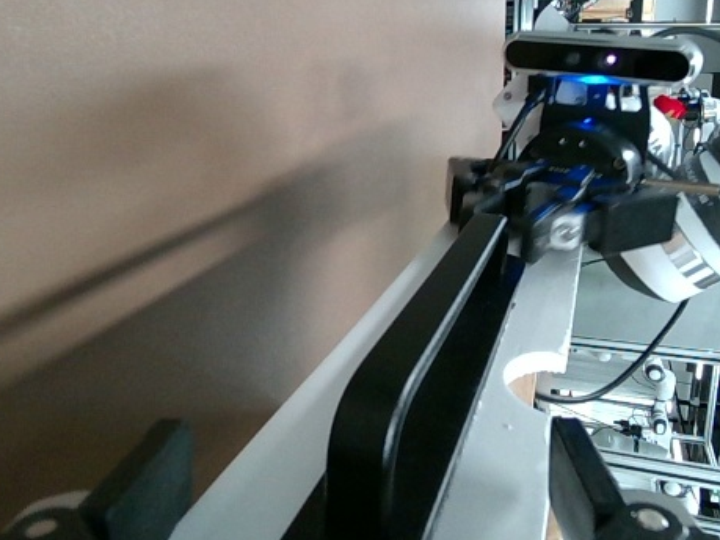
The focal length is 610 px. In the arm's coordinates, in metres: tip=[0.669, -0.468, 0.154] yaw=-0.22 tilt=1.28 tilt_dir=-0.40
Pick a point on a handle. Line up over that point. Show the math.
Handle: at (438, 338)
Where the gripper would land: (373, 431)
Error right in the picture ≈ 0.005 m
Error up in the picture ≈ 0.028 m
Picture right, in the arm's axes = (cos(yaw), sin(yaw)) = (cos(-0.22), sin(-0.22)) = (0.976, -0.218)
Picture up, in the arm's axes = (-sin(yaw), cos(yaw)) = (0.218, 0.976)
Move = error right · picture right + error up · picture up = 0.005 · (0.976, -0.218) + 0.028 · (0.218, 0.976) = (0.011, 0.026) m
Goal = tip + move = (0.669, -0.468) + (0.011, 0.026) = (0.680, -0.442) m
Length of the move = √(0.011² + 0.026²) = 0.028 m
Lined up before moving (within 0.02 m)? 0.028 ≥ 0.02, so no
